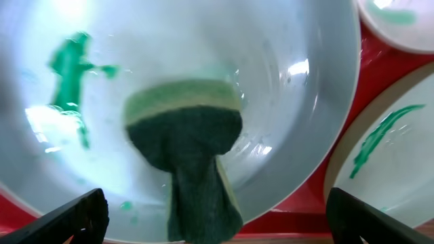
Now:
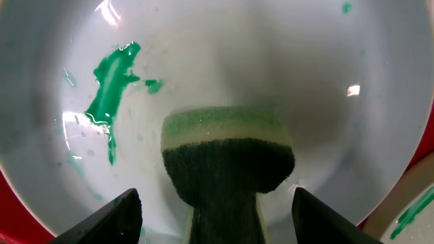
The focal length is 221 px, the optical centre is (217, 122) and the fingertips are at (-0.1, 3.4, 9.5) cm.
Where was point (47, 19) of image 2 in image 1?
out of view
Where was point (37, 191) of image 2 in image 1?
[20, 183]
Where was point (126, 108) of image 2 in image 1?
[89, 95]
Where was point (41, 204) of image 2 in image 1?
[26, 194]
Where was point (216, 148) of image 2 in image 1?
[171, 117]
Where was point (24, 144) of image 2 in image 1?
out of view
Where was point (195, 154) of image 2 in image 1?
[154, 125]
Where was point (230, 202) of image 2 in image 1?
[193, 165]
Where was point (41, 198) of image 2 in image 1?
[26, 189]
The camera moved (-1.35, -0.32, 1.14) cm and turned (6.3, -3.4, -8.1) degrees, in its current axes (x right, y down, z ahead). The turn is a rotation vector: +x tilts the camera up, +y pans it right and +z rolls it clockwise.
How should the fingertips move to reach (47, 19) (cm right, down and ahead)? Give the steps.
Match in image 1: out of view, so can't triangulate
Depth by eye ≈ 8.4 cm
Right of the camera = (x − centre x) × depth / focal length = (47 − 217) × 8.4 / 221 = -6.5 cm
Down from the camera = (y − centre y) × depth / focal length = (19 − 122) × 8.4 / 221 = -3.9 cm
From the fingertips = (right, down, depth) − fingertips = (-6.5, -3.9, 8.4) − (-0.1, 3.4, 9.5) = (-6.4, -7.3, -1.1) cm
Would the fingertips close on that exact spot? no
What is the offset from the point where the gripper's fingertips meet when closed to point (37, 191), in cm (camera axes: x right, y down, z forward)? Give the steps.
Match in image 1: (20, 183)
Lens distortion: small
With the camera's turn undone = (20, 183) rotated by (-6.3, 3.4, 8.1) degrees = (29, 179)
Shift in y = 179 − 191 = -12 px
Pixels from centre = 179 − 122 = 57 px
Depth = (focal length × move down − pixels from centre × move ahead) / shift = (221 × (-0.32) − 57 × 1.14) / (-12) = (-70.72 − 64.98) / (-12) = -135.7 / (-12) = 11.3 cm
Right of the camera = (x − centre x) × depth / focal length = (37 − 217) × 11.3 / 221 = -9.2 cm
Down from the camera = (y − centre y) × depth / focal length = (191 − 122) × 11.3 / 221 = 3.5 cm
From the fingertips = (right, down, depth) − fingertips = (-9.2, 3.5, 11.3) − (-0.1, 3.4, 9.5) = (-9.1, 0.1, 1.8) cm
Would the fingertips close on that exact spot? no
